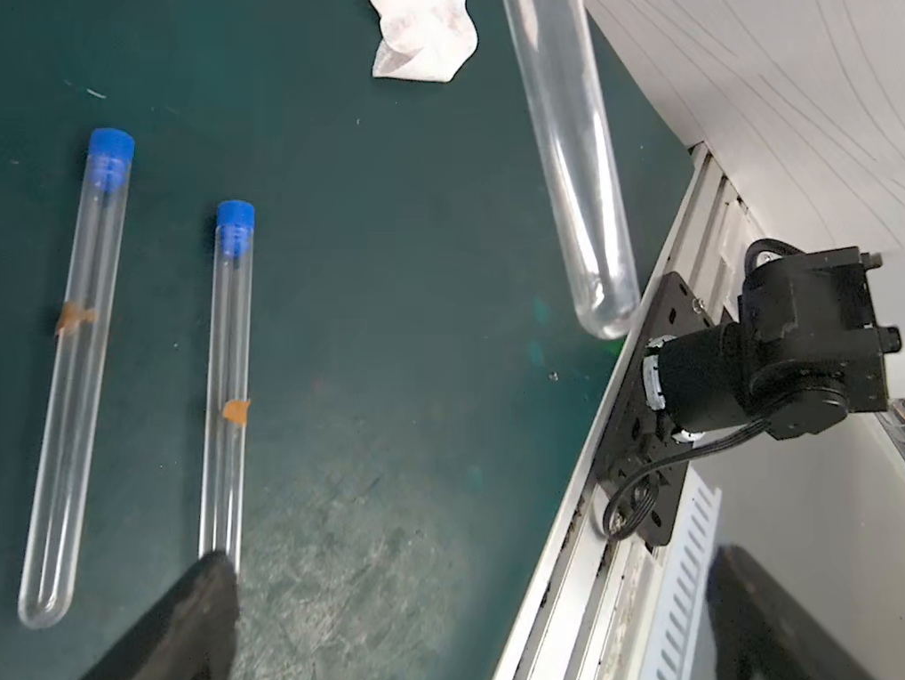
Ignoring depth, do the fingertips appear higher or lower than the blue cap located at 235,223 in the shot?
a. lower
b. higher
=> a.
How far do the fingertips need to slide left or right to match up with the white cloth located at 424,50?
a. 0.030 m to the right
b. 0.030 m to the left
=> b.
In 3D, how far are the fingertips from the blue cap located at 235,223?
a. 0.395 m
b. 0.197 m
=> b.
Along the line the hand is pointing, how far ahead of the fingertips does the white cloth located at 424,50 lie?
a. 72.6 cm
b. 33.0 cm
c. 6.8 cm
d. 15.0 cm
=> b.
